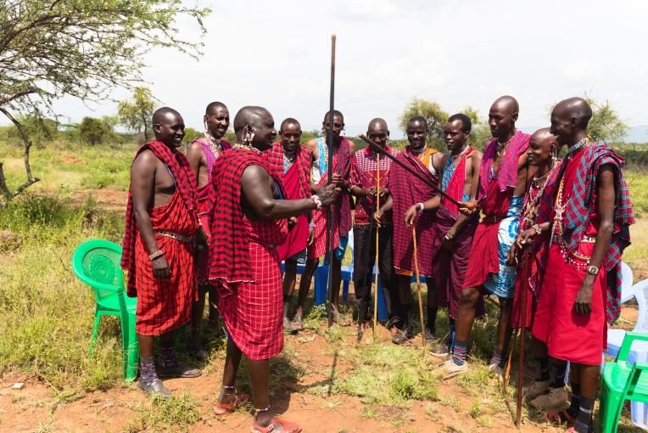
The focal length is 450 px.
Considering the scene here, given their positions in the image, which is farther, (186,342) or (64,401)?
(186,342)

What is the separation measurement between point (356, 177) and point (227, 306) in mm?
2282

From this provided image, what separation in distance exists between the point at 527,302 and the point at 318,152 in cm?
250

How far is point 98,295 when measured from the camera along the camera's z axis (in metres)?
3.48

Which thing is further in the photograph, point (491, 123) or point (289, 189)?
point (289, 189)

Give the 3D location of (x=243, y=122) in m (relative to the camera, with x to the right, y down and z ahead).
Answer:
(-0.48, -0.56, 2.71)

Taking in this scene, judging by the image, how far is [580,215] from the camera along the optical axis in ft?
8.61

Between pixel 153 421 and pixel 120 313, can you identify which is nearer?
pixel 153 421

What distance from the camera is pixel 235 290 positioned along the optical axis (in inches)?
108

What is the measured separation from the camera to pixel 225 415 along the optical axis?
303cm

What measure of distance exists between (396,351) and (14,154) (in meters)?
23.4

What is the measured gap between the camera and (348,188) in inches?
178

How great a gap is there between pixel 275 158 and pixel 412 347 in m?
2.14

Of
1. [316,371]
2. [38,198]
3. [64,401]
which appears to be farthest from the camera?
[38,198]

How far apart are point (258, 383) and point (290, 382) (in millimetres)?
813

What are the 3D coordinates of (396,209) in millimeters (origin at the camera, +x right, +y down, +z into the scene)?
(702, -70, 4398)

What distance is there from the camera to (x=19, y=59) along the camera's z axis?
6734 mm

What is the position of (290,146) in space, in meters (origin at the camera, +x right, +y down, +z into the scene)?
(-0.33, -0.68, 4.42)

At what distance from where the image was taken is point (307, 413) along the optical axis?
314 centimetres

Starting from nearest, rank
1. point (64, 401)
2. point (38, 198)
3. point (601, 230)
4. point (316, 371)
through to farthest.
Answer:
point (601, 230)
point (64, 401)
point (316, 371)
point (38, 198)

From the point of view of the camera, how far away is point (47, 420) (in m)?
2.88

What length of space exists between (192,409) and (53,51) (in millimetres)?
6112

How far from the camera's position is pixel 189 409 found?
306cm
